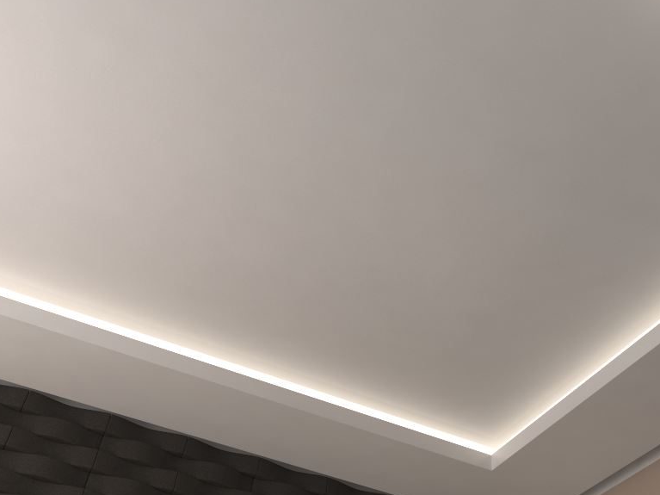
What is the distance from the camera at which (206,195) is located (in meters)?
2.99

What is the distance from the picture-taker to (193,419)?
389 centimetres

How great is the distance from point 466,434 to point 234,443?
1.24m

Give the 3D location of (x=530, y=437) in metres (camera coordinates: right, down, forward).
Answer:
(1.00, 0.95, 3.73)

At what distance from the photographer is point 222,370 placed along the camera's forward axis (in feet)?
12.1

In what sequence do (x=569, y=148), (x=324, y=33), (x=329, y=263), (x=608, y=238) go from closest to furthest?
(x=324, y=33), (x=569, y=148), (x=608, y=238), (x=329, y=263)

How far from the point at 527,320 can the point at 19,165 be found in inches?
86.1

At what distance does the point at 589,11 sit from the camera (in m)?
2.24

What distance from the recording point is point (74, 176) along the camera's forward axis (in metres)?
3.00

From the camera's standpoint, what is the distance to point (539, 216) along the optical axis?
2864 millimetres

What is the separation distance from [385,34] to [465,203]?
0.77 metres

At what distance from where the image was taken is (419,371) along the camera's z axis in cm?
369

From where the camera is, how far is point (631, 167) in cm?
264

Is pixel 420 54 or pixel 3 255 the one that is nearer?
pixel 420 54

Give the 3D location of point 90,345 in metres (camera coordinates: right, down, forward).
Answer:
(-1.07, 0.44, 3.50)

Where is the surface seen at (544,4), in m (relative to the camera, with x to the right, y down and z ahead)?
(0.65, -0.73, 2.24)

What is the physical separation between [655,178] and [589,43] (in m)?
0.64

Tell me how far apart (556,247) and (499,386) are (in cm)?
101

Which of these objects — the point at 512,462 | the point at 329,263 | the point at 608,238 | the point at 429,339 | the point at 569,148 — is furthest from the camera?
the point at 512,462

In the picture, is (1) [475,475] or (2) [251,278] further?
(1) [475,475]

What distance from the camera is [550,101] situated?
97.8 inches

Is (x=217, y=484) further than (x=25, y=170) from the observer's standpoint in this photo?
Yes

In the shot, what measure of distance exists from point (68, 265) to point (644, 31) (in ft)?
8.20
